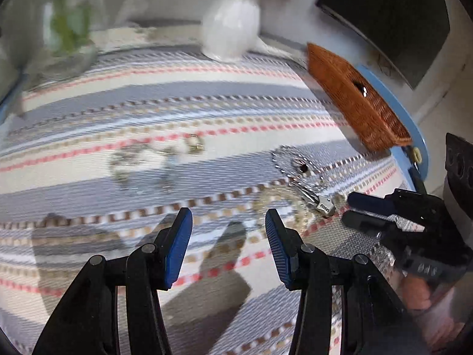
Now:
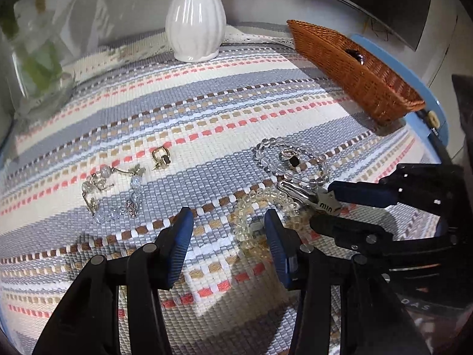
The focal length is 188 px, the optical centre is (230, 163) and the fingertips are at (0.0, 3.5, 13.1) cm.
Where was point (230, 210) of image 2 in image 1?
[253, 199]
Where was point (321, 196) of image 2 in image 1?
[322, 198]
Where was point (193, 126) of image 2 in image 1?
[222, 122]
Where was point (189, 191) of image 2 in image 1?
[219, 177]
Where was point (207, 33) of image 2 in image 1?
[240, 39]
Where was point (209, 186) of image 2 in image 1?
[235, 176]
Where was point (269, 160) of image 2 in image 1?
[283, 164]
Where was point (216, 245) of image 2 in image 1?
[240, 226]
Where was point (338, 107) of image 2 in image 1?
[337, 130]
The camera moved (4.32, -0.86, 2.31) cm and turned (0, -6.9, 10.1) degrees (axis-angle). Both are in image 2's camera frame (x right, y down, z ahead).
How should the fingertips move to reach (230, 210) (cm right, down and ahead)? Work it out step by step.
Same point in image 1: (253, 199)
Lens distortion: small
With the camera's turn undone = (253, 199) rotated by (0, 6.9, -10.1) degrees = (282, 193)
Shift in x = 282 − 230 = 52 px
Pixels from centre = 282 − 230 = 52 px
Depth = (focal length × move right − pixels from centre × move ahead) ÷ shift = (188 × 4.32 − 52 × 2.31) ÷ 52 = (812.16 − 120.12) ÷ 52 = 692.04 ÷ 52 = 13.3 cm
Right of the camera = (x − centre x) × depth ÷ focal length = (230 − 230) × 13.3 ÷ 188 = 0.0 cm
Down from the camera = (y − centre y) × depth ÷ focal length = (210 − 163) × 13.3 ÷ 188 = 3.3 cm
From the fingertips = (right, down, depth) − fingertips = (0.0, 3.3, 13.3) − (0.0, 3.5, 13.1) = (0.0, -0.2, 0.2) cm
Between the fingers? yes
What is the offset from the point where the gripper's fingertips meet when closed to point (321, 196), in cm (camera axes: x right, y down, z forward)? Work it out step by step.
Same point in image 1: (322, 198)
Lens distortion: too large to triangulate
Depth ≈ 13.4 cm
Right of the camera ≈ 7.1 cm
Down from the camera ≈ 2.5 cm
From the fingertips = (right, down, depth) − fingertips = (7.1, 2.5, 13.4) − (0.0, 3.5, 13.1) = (7.1, -1.0, 0.3) cm
Between the fingers? no
